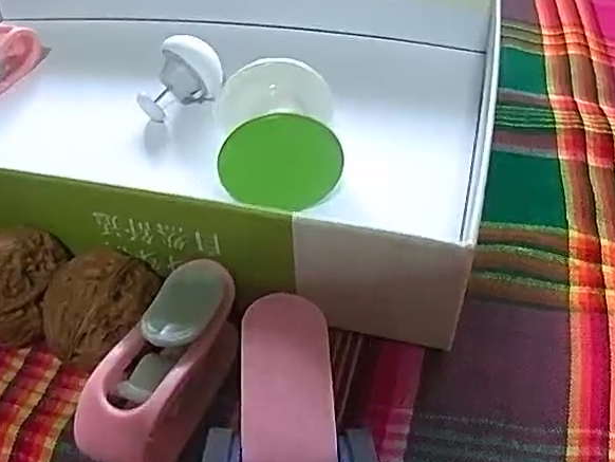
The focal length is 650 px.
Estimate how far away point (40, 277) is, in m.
0.15
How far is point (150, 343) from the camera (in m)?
0.13
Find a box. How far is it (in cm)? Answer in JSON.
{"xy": [66, 156], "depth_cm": 21.0}
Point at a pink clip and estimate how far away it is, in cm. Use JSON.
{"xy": [289, 443], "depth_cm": 11.3}
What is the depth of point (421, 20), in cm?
23.5
